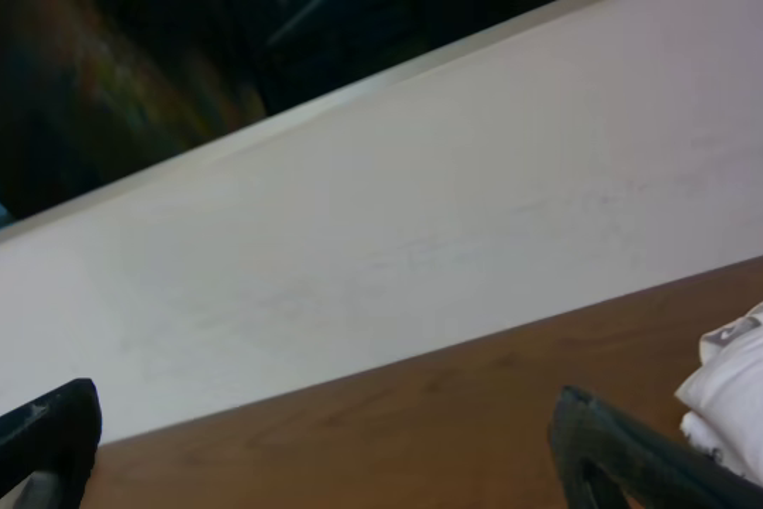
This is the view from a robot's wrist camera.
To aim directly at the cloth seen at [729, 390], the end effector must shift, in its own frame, down.
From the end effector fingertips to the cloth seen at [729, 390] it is 280 mm.
